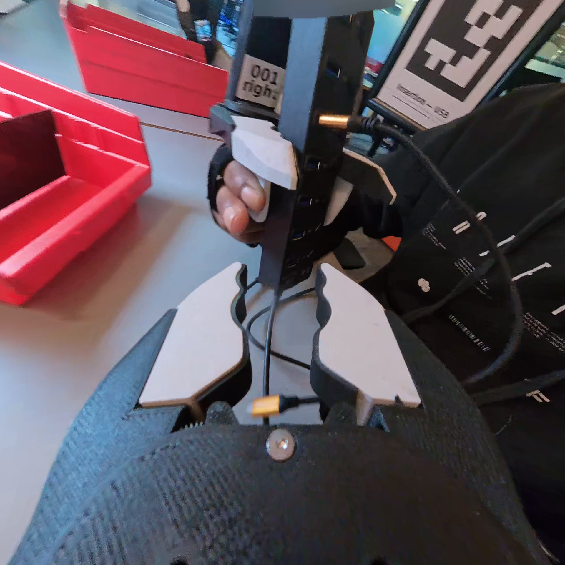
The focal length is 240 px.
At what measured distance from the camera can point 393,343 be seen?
79mm

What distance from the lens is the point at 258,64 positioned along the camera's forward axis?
0.605ft

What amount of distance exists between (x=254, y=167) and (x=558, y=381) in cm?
31.1

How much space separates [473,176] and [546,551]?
429mm

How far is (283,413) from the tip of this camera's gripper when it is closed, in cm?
14.8

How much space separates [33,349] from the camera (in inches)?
7.34

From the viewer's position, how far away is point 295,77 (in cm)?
12.3

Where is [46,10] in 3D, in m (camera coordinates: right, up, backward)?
(-0.705, 0.813, -0.709)

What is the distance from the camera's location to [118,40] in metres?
0.426

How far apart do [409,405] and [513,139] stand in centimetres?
35.0

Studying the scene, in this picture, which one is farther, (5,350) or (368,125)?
(5,350)

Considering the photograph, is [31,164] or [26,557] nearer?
[26,557]

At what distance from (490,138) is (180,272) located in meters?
0.393

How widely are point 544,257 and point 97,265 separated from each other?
17.20 inches

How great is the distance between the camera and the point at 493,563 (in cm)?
3.6

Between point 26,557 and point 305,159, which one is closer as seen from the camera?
point 26,557

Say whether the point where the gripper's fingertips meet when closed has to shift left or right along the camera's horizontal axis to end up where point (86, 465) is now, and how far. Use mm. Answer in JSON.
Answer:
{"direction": "left", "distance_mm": 41}

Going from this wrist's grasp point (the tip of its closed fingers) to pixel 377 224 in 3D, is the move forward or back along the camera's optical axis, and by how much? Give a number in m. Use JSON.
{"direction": "forward", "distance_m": 0.259}

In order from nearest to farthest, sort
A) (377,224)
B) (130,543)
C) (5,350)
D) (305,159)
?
(130,543), (305,159), (5,350), (377,224)

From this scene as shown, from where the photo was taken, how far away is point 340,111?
0.458 ft

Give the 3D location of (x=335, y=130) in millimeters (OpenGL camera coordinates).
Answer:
(32, 91, -142)

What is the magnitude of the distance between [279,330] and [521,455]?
26.5cm

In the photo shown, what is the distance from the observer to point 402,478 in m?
0.045

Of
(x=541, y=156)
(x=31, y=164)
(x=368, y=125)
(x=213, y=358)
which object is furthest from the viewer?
(x=31, y=164)

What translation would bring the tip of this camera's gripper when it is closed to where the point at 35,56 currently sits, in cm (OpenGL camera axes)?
(-51.6, 46.2, -35.0)

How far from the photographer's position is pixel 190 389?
64 millimetres

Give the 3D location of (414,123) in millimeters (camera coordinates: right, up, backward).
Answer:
(316, 380, -567)
